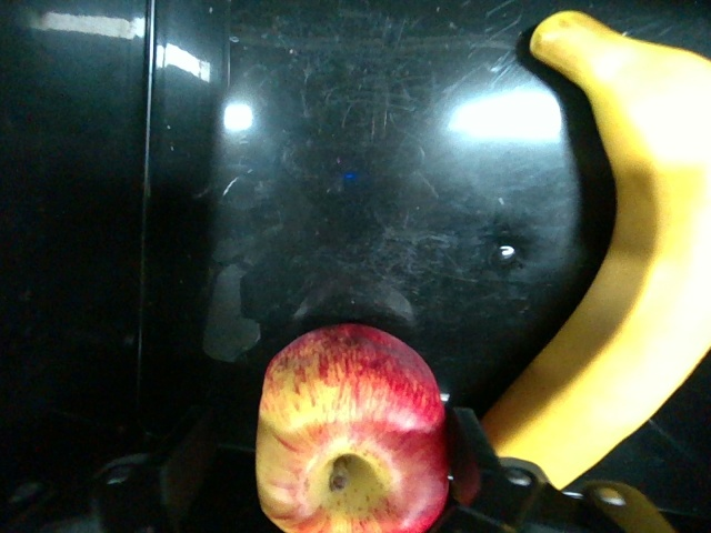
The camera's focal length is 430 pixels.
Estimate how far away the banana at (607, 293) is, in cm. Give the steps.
Physical size ≈ 15.1 cm
Edge pixels: (586, 471), (639, 41)
Size in the image = √((639 - 586)² + (471 - 41)²) = 433 px
Depth = focal length × physical size / size in the image = 430 × 15.1 / 433 = 15.0 cm
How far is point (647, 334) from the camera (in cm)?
14.3
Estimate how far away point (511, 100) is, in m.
0.162
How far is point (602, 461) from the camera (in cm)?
19.8
